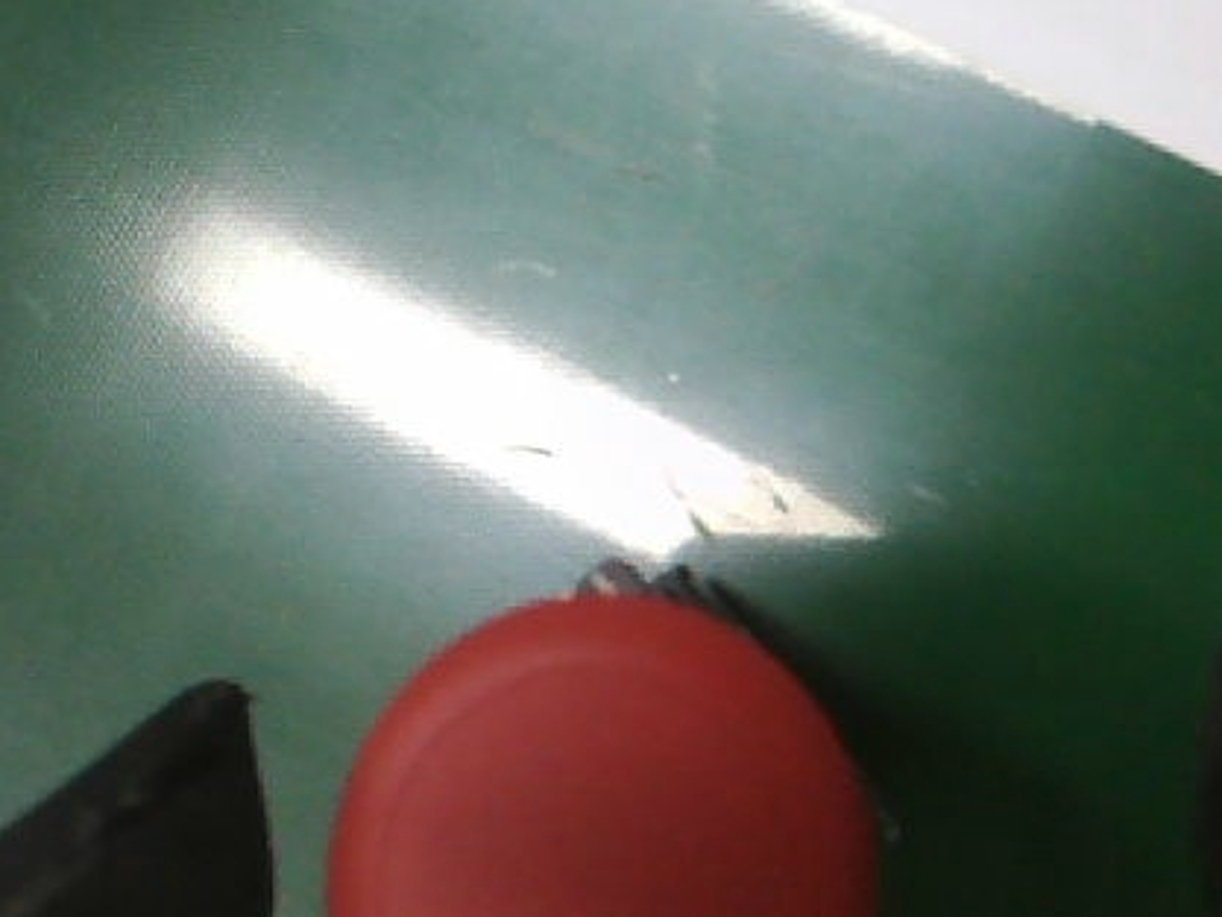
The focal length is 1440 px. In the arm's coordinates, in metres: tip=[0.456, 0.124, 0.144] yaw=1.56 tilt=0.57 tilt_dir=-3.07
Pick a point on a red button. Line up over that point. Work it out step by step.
Red button: pixel (605, 862)
Spot straight below the gripper: (754, 781)
Error right in the image ≈ -0.009 m
Error up in the image ≈ -0.004 m
Image right, in the arm's axes = (cos(yaw), sin(yaw)) = (cos(1.56), sin(1.56)) = (0.011, 1.000)
Image up, in the arm's axes = (-sin(yaw), cos(yaw)) = (-1.000, 0.011)
Move = error right * image right + error up * image up = -0.009 * (0.011, 1.000) + (-0.004) * (-1.000, 0.011) = (0.004, -0.009) m
New position = tip + move = (0.456, 0.124) + (0.004, -0.009) = (0.460, 0.115) m
Length of the move = sqrt(0.004^2 + (-0.009)^2) = 0.010 m
Lined up to begin with (within 0.02 m)? 0.010 < 0.02, so yes
